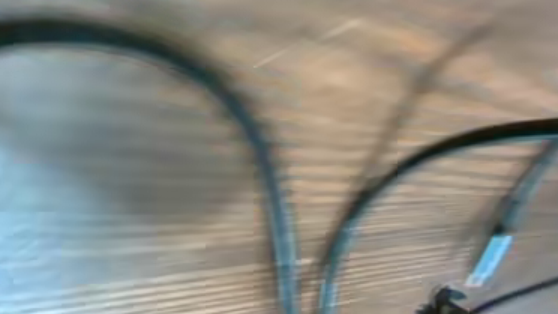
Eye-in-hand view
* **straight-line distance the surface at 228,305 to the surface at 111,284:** 2.0 in
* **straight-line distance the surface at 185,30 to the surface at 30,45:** 1.1 in
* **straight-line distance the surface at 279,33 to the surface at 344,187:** 2.5 in
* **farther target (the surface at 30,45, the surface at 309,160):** the surface at 309,160
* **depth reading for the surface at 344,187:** 6.1 in
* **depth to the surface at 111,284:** 5.0 in
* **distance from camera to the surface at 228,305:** 6.5 in
